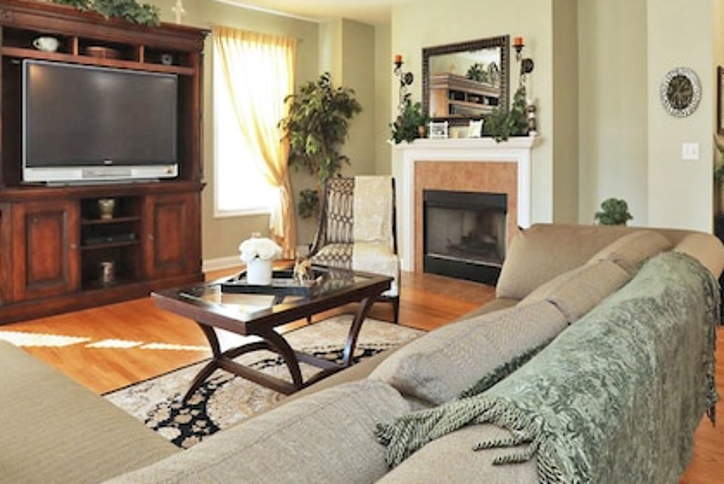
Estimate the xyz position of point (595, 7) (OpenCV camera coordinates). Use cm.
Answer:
(209, -210, 491)

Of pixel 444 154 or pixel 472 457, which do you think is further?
pixel 444 154

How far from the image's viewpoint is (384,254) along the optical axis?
13.2ft

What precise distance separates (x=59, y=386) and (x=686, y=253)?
222 cm

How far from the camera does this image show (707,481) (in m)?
2.06

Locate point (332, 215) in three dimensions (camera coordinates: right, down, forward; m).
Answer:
(-0.22, -0.21, 4.47)

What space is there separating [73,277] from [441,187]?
313 cm

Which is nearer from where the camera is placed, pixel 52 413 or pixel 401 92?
pixel 52 413

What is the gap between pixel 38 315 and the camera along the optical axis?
429 centimetres

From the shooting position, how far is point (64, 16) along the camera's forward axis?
419cm

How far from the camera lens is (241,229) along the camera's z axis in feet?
20.3

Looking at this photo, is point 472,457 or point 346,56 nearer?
point 472,457

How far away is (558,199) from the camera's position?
4.88 metres

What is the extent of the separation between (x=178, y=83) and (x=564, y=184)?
3481mm

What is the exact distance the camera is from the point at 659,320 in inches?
53.8

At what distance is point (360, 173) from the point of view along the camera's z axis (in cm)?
679

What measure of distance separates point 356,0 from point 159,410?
4.36 m

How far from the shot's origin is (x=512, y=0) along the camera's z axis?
4818mm

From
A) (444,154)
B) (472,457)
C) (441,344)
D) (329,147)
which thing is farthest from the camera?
(329,147)

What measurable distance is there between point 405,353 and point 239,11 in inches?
220

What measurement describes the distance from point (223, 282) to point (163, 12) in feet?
11.4

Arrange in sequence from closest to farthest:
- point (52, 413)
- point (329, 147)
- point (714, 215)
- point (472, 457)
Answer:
point (472, 457), point (52, 413), point (714, 215), point (329, 147)

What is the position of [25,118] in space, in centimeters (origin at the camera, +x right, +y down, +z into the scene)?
(-234, -87, 416)
